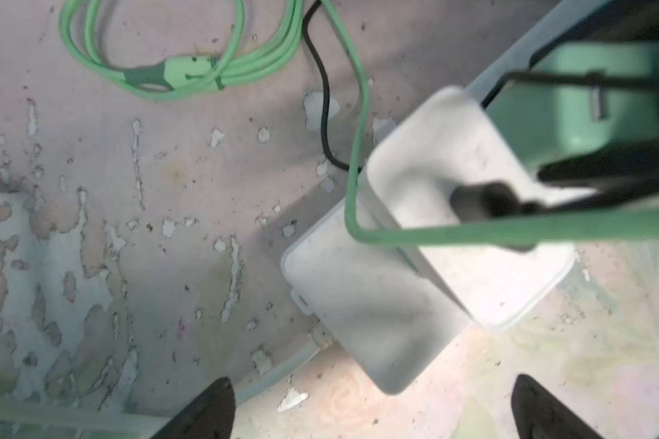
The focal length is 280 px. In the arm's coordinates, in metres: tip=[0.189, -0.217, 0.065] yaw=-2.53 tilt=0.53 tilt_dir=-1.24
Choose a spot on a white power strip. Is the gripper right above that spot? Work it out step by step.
White power strip: pixel (362, 312)
Spot straight below the gripper: (357, 354)
Offset right in the picture: about 0.002 m
Offset up in the picture: about 0.017 m
Picture right, in the arm's axes = (cos(yaw), sin(yaw)) = (cos(-2.53), sin(-2.53)) = (-0.819, -0.574)
Picture up, in the arm's axes = (-sin(yaw), cos(yaw)) = (0.574, -0.819)
Move = offset right * picture right + offset up * picture up = 0.002 * (-0.819, -0.574) + 0.017 * (0.574, -0.819) = (0.008, -0.015) m
Target = tip + move = (0.189, -0.217) + (0.008, -0.015) = (0.197, -0.232) m
Distance to move = sqrt(0.008^2 + (-0.015)^2) = 0.017 m
Lined up (within 0.02 m)? 0.017 < 0.02, so yes
